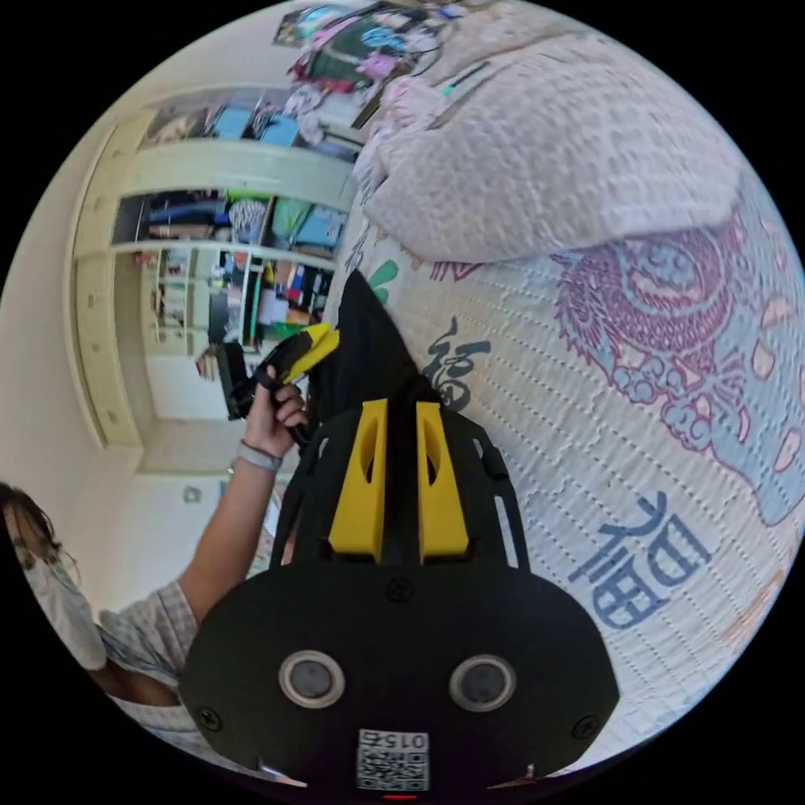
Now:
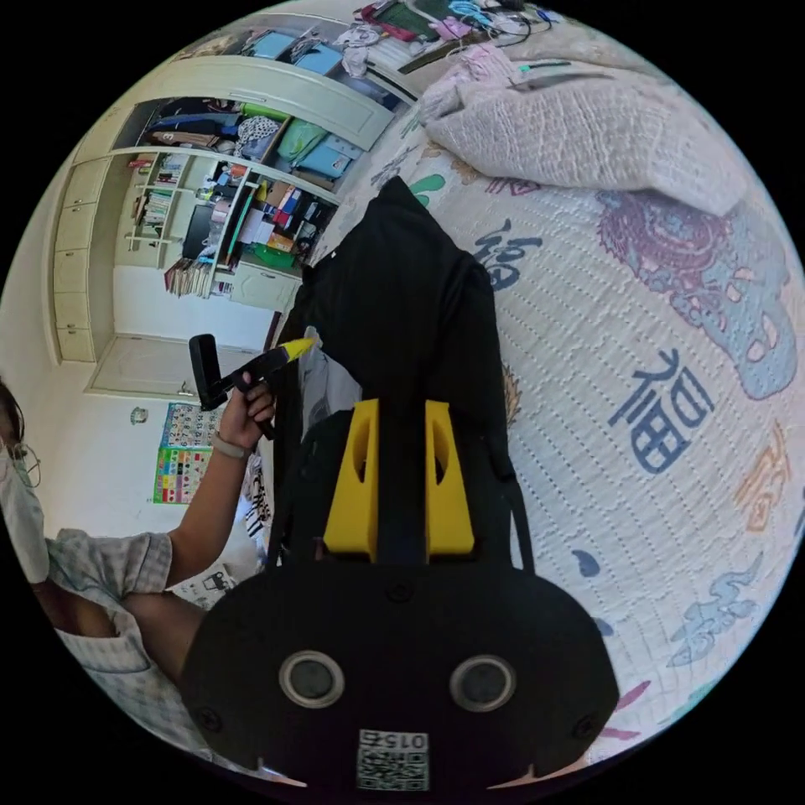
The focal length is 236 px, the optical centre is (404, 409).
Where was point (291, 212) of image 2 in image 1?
[300, 287]
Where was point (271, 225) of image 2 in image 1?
[285, 303]
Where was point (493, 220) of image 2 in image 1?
[441, 320]
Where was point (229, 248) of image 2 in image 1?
[251, 330]
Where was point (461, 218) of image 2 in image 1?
[414, 317]
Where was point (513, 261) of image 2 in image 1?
[463, 376]
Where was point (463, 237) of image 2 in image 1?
[417, 343]
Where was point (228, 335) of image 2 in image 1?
hidden
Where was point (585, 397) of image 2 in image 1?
[543, 548]
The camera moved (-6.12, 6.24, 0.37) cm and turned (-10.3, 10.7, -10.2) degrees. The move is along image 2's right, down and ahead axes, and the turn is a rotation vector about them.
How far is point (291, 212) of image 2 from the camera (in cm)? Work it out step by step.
Same point in image 1: (300, 287)
Lens distortion: too large to triangulate
Depth by eye ≈ 120.3 cm
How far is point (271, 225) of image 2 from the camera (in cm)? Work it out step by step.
Same point in image 1: (285, 303)
Lens distortion: too large to triangulate
Depth by eye ≈ 140.3 cm
